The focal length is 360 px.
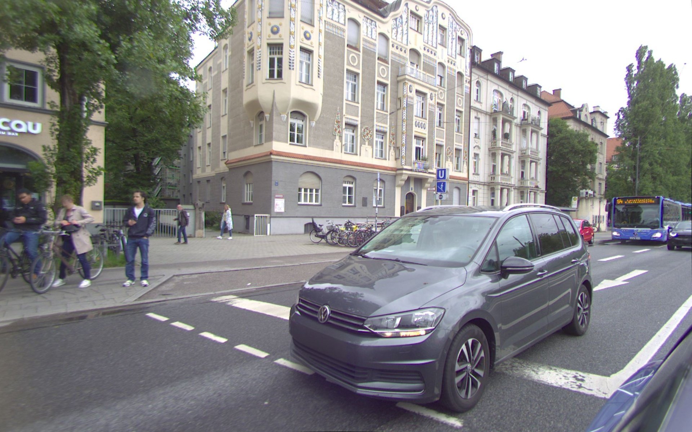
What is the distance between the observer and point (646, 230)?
21.5 m

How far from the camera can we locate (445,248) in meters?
4.74

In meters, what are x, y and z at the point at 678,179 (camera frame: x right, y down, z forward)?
(50.62, -4.73, 53.76)

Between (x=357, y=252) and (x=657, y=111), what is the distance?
212 feet

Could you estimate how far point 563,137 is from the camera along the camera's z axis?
50.3 meters

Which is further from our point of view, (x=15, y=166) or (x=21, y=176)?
(x=21, y=176)

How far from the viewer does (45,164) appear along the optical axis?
9012 millimetres

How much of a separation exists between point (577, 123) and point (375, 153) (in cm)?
4707

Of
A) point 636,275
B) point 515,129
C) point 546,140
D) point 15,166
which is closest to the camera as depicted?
point 636,275

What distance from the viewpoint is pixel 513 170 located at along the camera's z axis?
134 feet

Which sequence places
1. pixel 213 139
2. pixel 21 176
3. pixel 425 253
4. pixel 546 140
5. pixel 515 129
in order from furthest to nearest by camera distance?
pixel 546 140
pixel 515 129
pixel 213 139
pixel 21 176
pixel 425 253

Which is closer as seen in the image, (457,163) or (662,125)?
(457,163)

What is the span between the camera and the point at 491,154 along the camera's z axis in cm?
3964

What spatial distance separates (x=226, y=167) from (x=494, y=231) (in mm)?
29534

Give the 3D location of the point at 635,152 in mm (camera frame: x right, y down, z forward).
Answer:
(42372, -8254, 51533)

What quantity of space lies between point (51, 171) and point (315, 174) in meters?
16.4

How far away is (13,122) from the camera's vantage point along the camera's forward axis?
13791 mm

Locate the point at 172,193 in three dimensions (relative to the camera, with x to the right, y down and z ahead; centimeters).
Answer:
(-3636, -388, 7725)

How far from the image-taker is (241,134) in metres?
25.8

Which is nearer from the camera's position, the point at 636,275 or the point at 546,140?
the point at 636,275

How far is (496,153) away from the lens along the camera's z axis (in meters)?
40.5

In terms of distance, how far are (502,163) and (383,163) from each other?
1769 cm

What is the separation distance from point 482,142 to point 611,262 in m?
28.8
